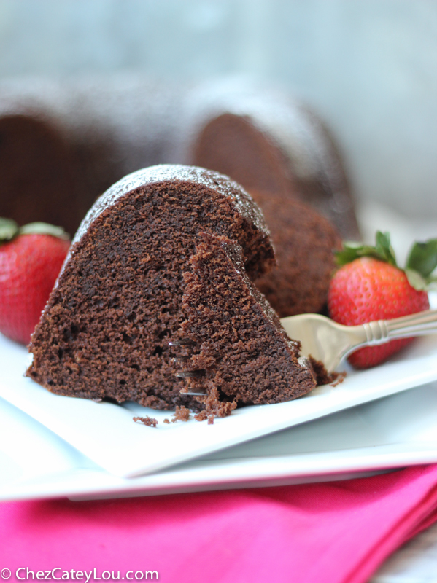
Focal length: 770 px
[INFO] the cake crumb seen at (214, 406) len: 1.5 cm
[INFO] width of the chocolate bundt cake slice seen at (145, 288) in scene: 9.3 cm
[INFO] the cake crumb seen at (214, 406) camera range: 25.4 cm
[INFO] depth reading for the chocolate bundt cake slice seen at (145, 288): 26.3 cm
